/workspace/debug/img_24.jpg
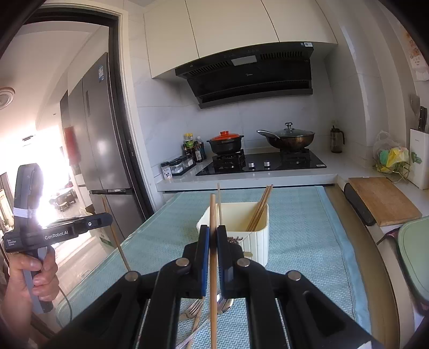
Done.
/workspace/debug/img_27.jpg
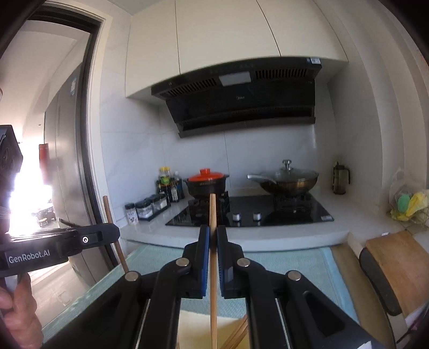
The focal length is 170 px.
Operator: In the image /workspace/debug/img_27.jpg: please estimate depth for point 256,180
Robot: 53.5 cm.
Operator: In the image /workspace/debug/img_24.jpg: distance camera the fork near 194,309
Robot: 27.5 cm.
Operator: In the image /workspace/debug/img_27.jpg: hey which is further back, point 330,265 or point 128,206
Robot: Point 128,206.
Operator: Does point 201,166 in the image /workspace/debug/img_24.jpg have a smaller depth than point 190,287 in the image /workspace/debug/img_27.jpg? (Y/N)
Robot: N.
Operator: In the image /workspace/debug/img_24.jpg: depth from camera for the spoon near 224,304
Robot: 26.6 cm.
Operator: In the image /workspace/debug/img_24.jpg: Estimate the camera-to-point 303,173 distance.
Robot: 68.7 cm.
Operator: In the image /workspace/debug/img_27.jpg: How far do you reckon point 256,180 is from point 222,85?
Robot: 56.9 cm.
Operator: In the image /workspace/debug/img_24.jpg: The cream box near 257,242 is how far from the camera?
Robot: 31.5 cm.
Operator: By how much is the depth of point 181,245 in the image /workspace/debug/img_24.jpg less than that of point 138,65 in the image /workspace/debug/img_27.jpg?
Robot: 21.7 cm.
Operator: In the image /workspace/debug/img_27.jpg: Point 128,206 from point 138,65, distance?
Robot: 80.7 cm.
